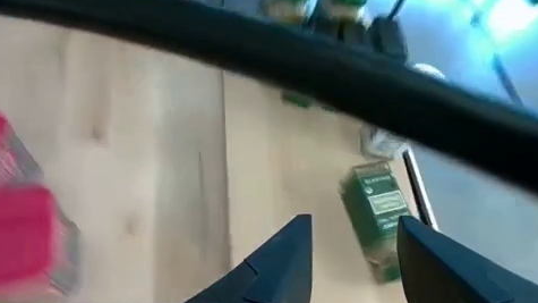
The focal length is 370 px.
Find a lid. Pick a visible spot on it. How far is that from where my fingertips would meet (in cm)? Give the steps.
Where the fingertips would meet: pixel (357, 230), depth: about 10.9 cm
Lid: pixel (7, 229), depth: about 23.6 cm
Ahead = object depth - fingertip depth = 23.6 - 10.9 = 12.7 cm
Right of the fingertips: about -21.6 cm
Down from the fingertips: about 2.2 cm
Total distance = sqrt(ahead^2 + right^2 + down^2) = sqrt(12.7^2 + (-21.6)^2 + 2.2^2) = 25.2 cm
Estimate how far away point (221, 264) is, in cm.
34.7
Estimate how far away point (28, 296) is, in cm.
27.9
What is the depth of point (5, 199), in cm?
24.3
